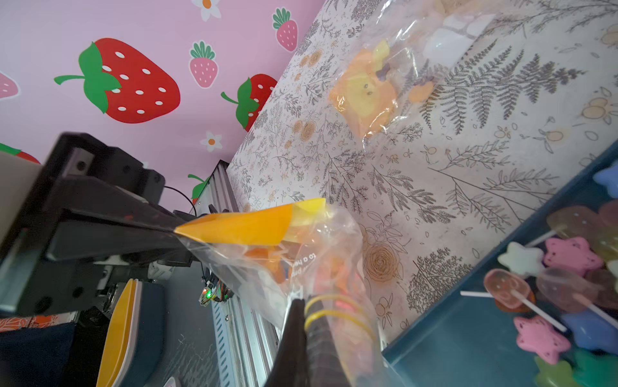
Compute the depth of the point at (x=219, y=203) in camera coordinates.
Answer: 595 mm.
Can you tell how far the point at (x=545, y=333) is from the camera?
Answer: 133 mm.
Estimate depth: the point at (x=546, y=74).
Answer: 188 mm.
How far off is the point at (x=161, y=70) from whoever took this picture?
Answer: 523 mm.
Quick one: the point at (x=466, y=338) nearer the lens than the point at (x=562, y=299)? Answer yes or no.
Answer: No.
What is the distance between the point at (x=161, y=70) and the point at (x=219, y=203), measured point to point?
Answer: 329 mm.
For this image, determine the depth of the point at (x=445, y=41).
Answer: 268 mm.
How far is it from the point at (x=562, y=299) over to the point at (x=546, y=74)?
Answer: 174 mm.
